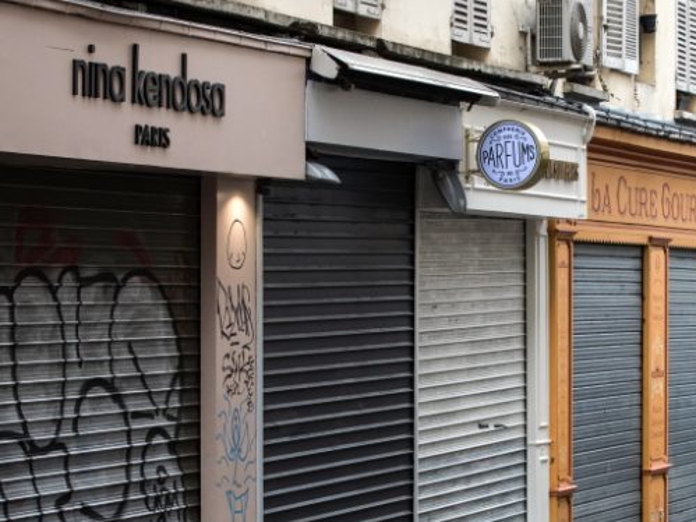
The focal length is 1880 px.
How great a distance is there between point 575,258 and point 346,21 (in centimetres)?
445

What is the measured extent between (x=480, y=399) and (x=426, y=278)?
1380mm

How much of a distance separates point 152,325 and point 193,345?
0.39 meters

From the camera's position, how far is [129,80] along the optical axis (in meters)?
10.3

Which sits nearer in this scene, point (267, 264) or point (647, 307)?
point (267, 264)

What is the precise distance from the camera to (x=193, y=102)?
1082 centimetres

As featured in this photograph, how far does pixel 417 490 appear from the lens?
45.4 feet

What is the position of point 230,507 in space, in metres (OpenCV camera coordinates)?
(-0.72, 1.51, 11.49)

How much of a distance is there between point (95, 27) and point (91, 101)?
0.39 metres

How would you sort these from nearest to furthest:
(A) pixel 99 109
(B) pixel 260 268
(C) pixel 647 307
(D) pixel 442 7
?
(A) pixel 99 109, (B) pixel 260 268, (D) pixel 442 7, (C) pixel 647 307

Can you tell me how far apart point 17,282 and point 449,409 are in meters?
5.15

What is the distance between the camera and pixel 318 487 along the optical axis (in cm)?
1260

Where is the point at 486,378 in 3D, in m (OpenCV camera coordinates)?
(1.11, 0.94, 14.99)

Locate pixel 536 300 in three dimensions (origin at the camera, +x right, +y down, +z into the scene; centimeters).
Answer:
(158, 33, 1571)

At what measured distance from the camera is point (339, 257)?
12.9 metres

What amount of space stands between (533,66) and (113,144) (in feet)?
20.4

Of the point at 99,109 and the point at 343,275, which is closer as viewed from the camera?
the point at 99,109

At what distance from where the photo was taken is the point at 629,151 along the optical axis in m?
17.4

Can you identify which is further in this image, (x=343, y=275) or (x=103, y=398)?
(x=343, y=275)

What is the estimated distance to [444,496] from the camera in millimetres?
14268

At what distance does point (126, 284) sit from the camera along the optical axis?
35.4 ft

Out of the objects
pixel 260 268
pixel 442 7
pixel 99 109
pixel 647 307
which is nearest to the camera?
pixel 99 109

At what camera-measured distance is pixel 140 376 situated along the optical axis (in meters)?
11.0
